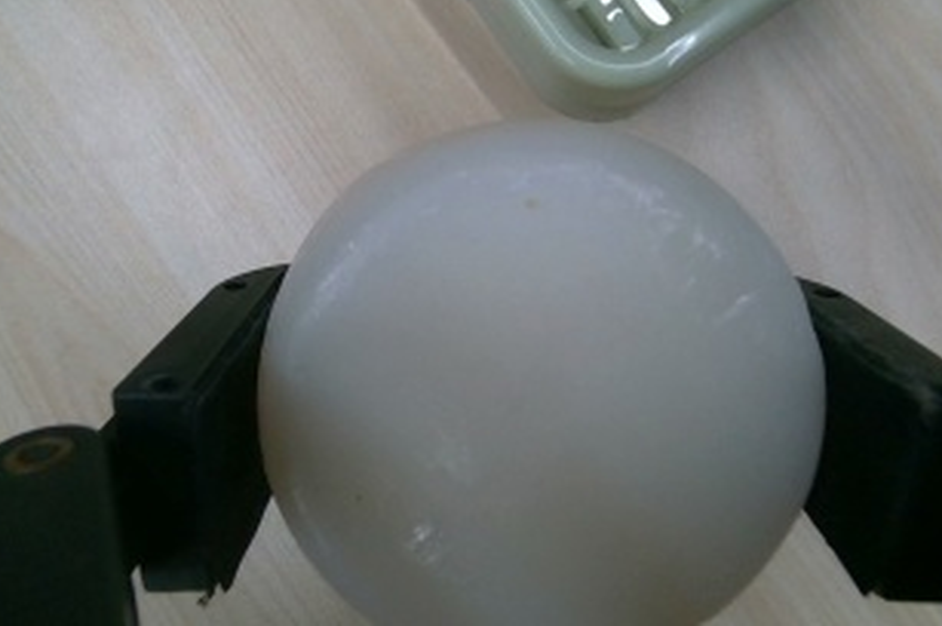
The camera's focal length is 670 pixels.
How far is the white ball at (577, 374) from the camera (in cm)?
7.7
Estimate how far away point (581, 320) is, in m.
0.07
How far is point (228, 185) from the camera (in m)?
0.17
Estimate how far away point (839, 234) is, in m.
0.17
